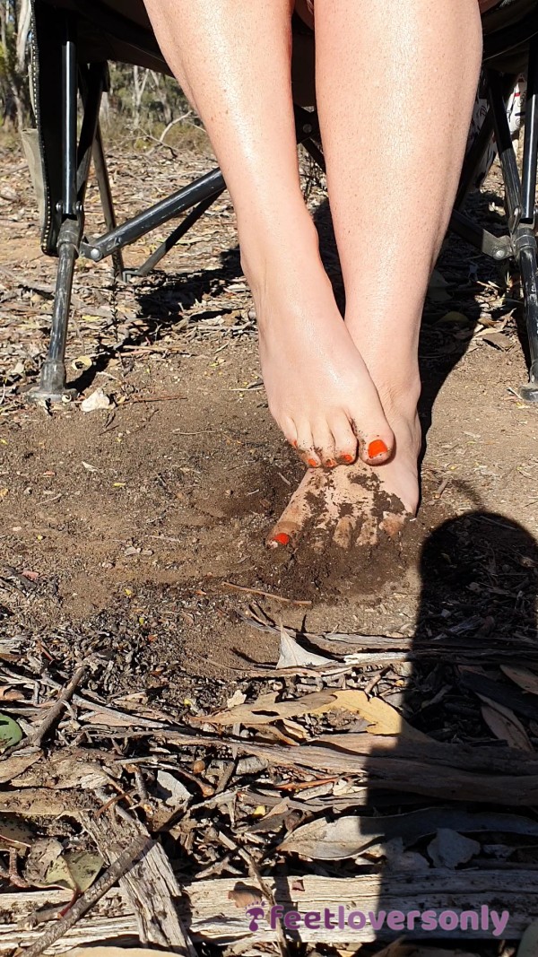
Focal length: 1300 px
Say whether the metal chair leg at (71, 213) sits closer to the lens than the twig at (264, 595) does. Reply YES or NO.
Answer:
NO
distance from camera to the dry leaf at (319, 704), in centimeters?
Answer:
86.4 centimeters
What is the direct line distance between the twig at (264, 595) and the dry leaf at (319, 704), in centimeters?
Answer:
12.0 centimeters
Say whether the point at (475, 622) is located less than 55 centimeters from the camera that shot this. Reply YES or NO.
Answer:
NO
